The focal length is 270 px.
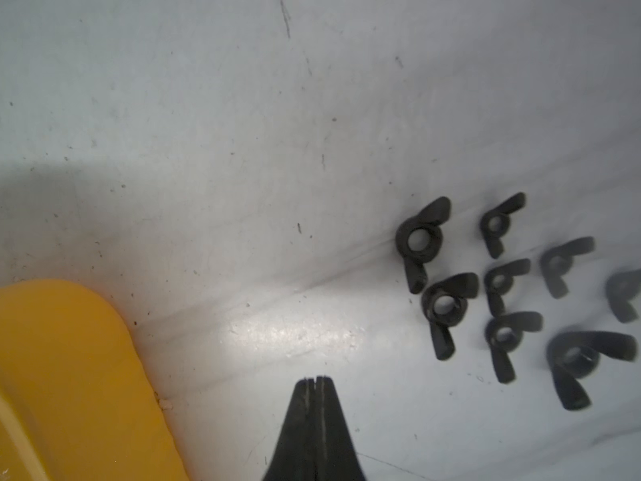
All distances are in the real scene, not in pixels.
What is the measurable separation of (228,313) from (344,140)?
100 millimetres

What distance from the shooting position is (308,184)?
0.418ft

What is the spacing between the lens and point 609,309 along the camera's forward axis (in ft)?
0.426

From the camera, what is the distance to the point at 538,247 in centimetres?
12.6

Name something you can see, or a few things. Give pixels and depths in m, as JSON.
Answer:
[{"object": "loose wing nuts", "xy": [502, 287], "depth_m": 0.128}]

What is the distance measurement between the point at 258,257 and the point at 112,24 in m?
0.117

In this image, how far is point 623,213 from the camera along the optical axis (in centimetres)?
12.1

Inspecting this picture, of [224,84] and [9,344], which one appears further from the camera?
[224,84]

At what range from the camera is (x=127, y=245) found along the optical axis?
0.453 feet

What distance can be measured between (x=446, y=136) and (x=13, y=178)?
21.4 centimetres

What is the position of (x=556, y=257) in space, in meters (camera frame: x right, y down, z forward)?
(0.109, 0.007, 0.125)

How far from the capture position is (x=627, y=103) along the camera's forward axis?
113mm

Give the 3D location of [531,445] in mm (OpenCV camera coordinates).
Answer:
(113, 103, 146)

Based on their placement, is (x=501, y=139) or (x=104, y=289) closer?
(x=501, y=139)

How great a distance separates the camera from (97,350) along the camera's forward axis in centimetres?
12.3

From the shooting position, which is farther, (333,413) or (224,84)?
(224,84)

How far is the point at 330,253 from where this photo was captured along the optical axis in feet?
0.437

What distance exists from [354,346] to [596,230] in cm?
12.2
